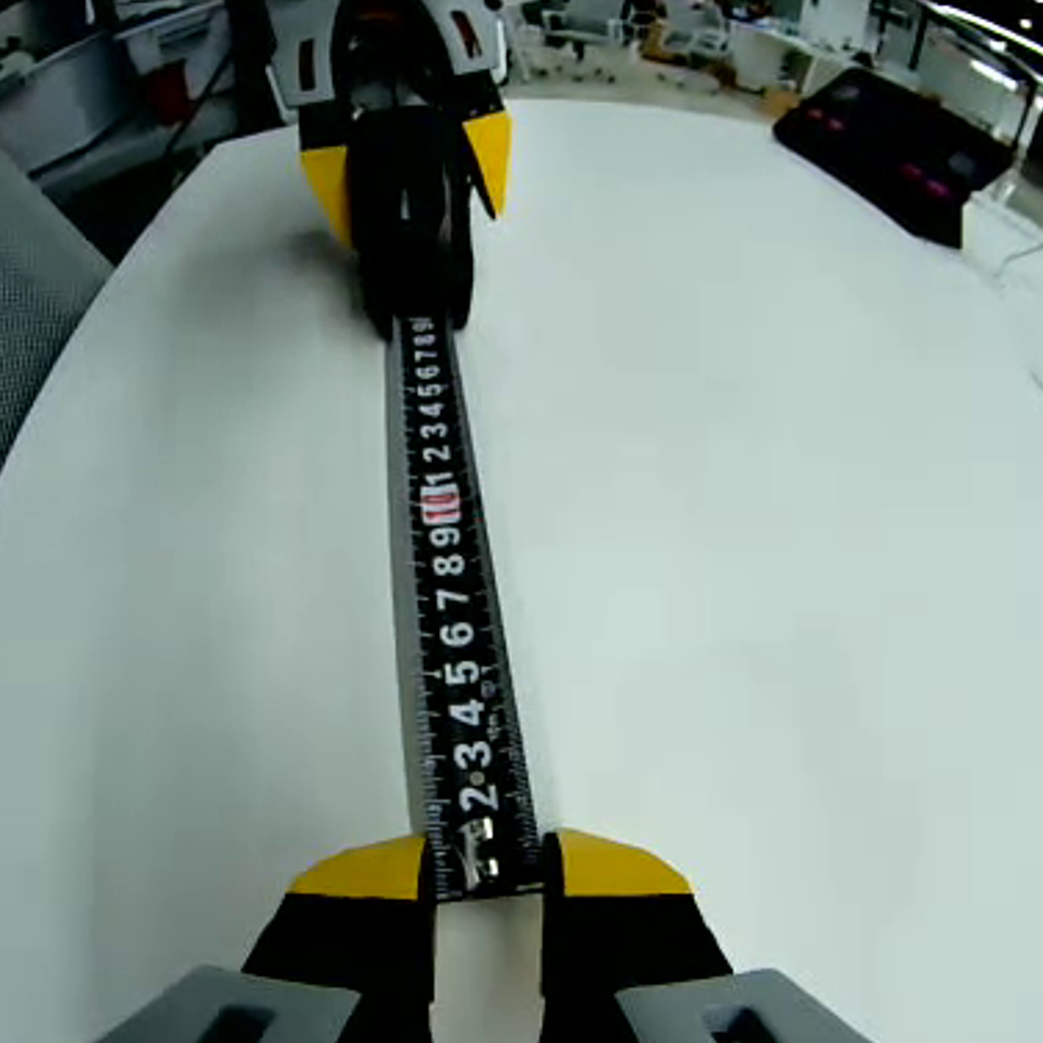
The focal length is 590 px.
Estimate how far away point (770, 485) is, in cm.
18.3
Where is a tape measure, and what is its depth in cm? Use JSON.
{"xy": [480, 825], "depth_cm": 11.7}
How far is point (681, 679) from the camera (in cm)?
14.7
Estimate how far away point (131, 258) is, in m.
0.29
